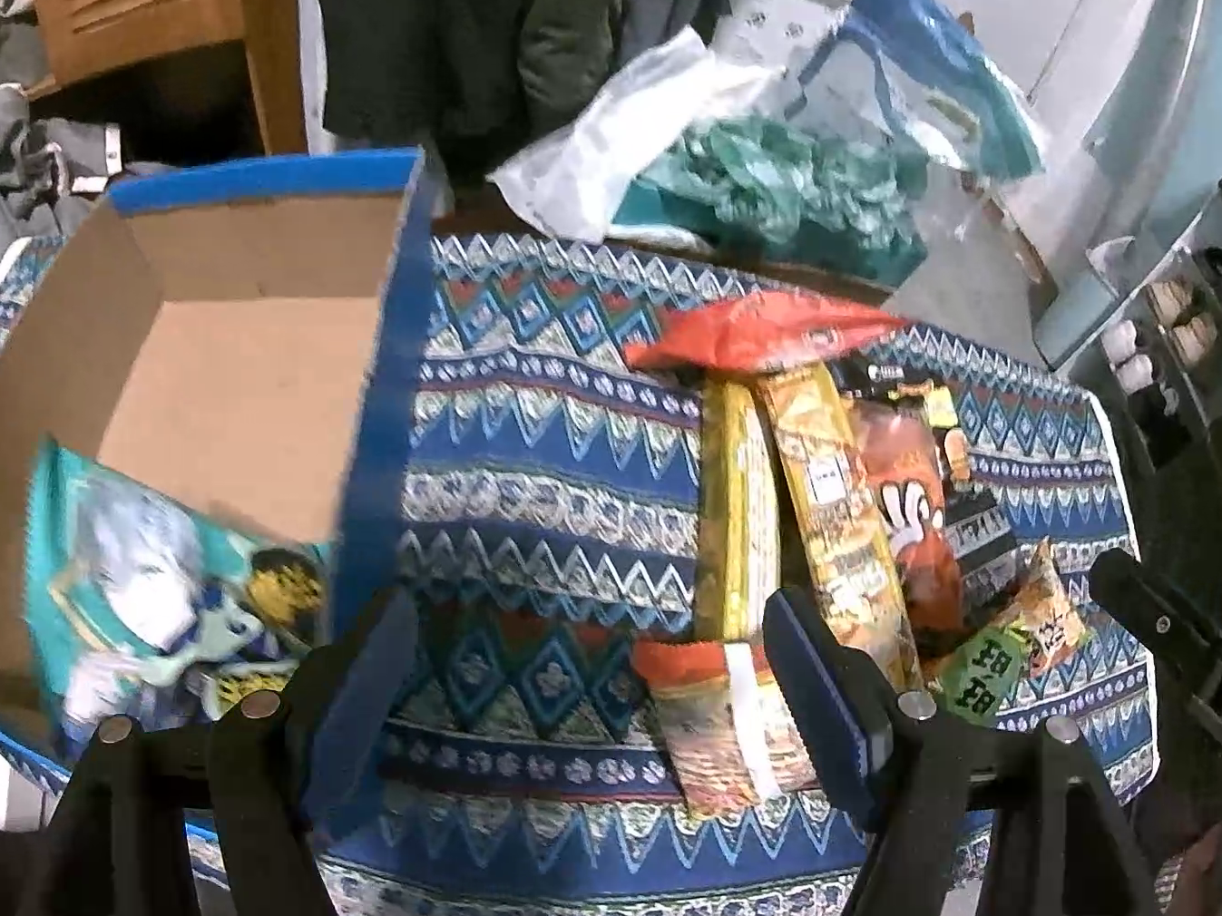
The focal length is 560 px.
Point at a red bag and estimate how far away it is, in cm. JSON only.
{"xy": [768, 329], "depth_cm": 27.8}
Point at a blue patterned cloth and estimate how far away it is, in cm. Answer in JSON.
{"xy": [526, 816], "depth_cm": 19.6}
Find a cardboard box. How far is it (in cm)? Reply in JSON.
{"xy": [224, 337], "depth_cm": 30.5}
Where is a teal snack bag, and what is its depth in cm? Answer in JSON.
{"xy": [153, 608], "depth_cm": 12.6}
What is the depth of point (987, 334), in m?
1.03
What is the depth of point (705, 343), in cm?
27.6
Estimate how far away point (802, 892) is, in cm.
18.2
